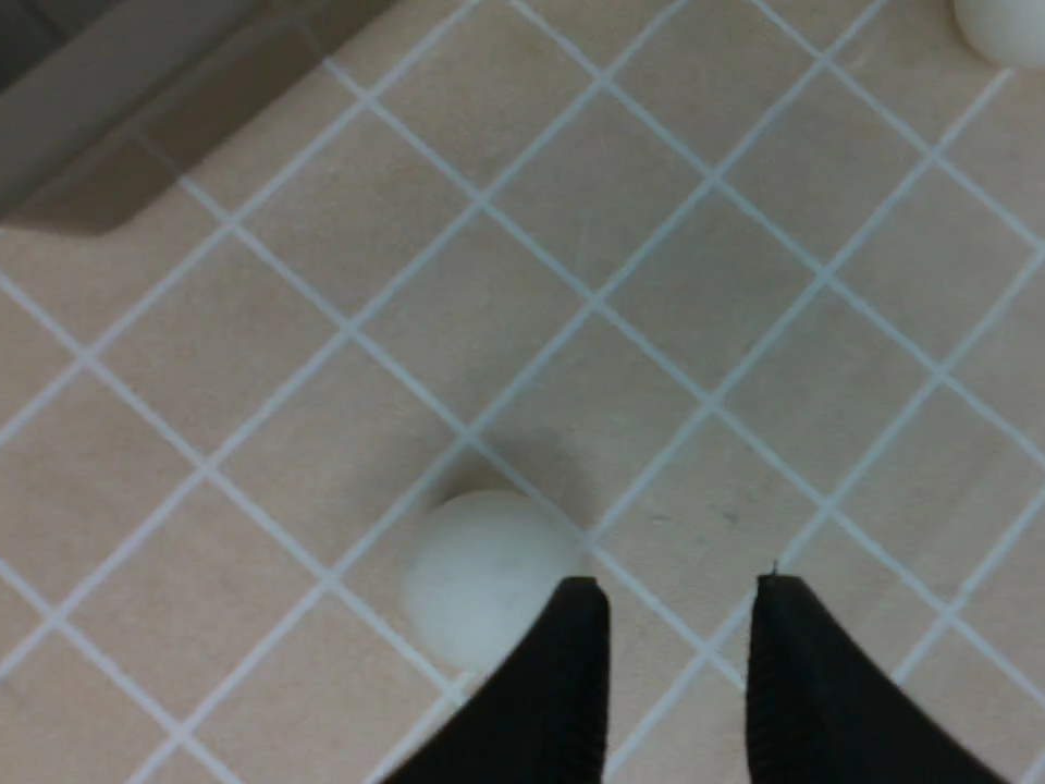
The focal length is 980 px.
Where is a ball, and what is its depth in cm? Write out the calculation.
Position in the image: (480, 572)
Opposite edges: (414, 639), (539, 503)
Apparent size = √((539 − 414)² + (639 − 503)²) = 185 px
True size ≈ 3.9 cm
Depth = focal length × true size / apparent size = 980 × 3.9 / 185 = 20.7 cm
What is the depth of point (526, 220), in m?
0.256
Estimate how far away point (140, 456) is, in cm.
23.6
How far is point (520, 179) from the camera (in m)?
0.258
